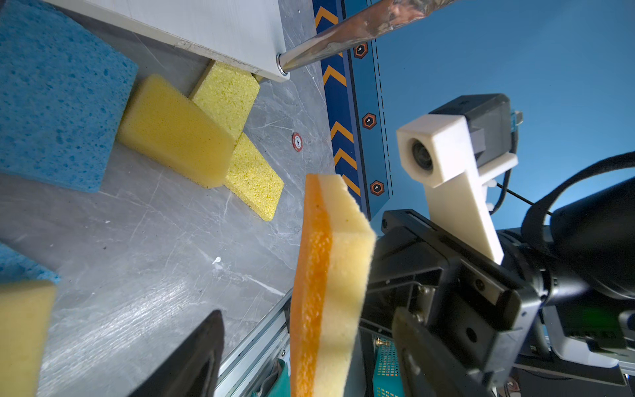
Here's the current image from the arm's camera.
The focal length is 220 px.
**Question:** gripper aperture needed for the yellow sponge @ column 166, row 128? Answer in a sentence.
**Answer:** The real-world width of the yellow sponge @ column 166, row 128 is close to 0.072 meters.

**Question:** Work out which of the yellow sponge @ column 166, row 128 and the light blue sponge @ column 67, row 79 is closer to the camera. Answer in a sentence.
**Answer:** Comparing the yellow sponge @ column 166, row 128 with the light blue sponge @ column 67, row 79, the nearer to the camera is the light blue sponge.

